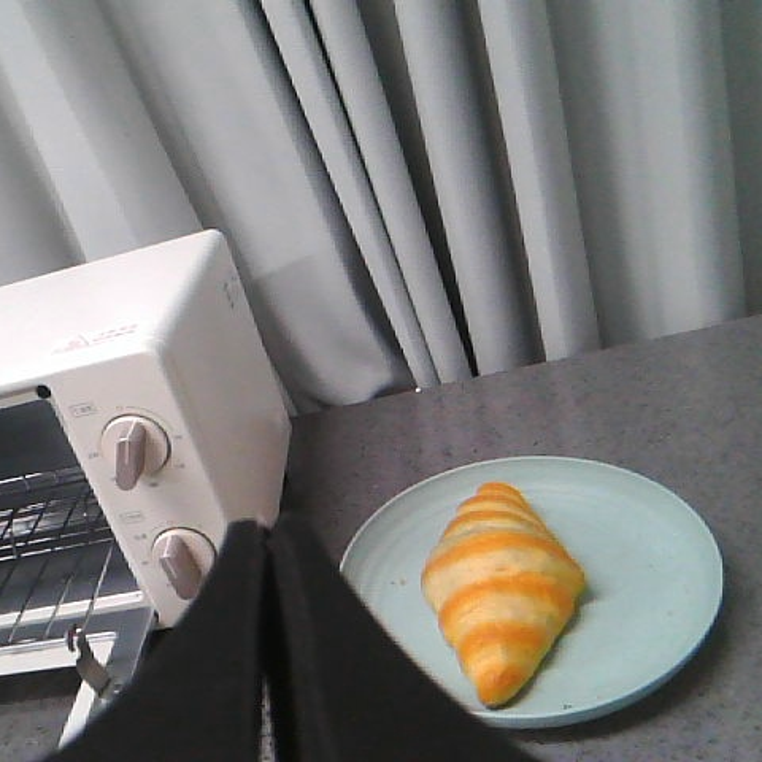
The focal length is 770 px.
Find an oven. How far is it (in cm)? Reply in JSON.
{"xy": [205, 365], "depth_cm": 44.3}
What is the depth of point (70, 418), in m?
0.405
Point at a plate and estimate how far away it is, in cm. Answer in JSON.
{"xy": [648, 556], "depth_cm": 42.6}
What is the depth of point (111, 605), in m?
0.476
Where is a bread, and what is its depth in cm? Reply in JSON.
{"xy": [504, 586], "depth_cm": 39.0}
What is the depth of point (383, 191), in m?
0.615
